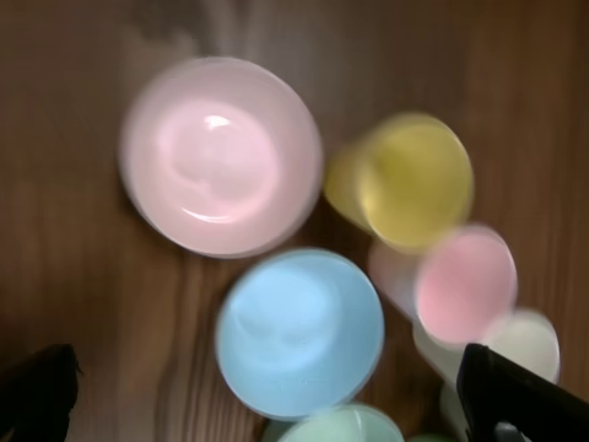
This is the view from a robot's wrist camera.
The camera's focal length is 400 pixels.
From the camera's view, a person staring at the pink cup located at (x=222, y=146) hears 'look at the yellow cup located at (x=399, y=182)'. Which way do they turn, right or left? Right
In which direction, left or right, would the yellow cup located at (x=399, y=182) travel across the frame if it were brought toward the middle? Left
